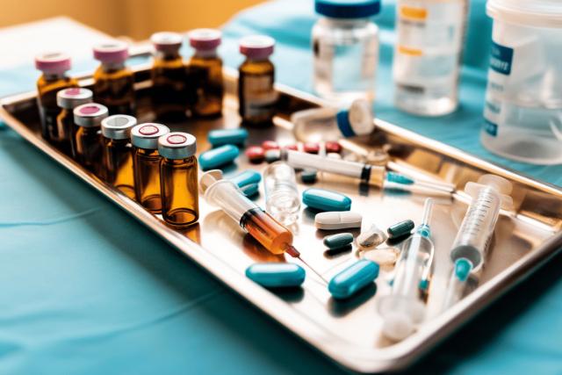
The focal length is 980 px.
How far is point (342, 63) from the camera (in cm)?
54.4
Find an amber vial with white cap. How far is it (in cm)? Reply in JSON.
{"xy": [178, 179], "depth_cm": 39.3}
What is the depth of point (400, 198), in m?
0.428
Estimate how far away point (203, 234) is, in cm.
39.7
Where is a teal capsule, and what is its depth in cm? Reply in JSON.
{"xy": [276, 274], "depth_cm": 35.5}
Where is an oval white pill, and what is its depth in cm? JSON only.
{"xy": [337, 219], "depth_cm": 39.9}
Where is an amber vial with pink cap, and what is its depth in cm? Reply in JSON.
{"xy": [50, 90], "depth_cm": 46.8}
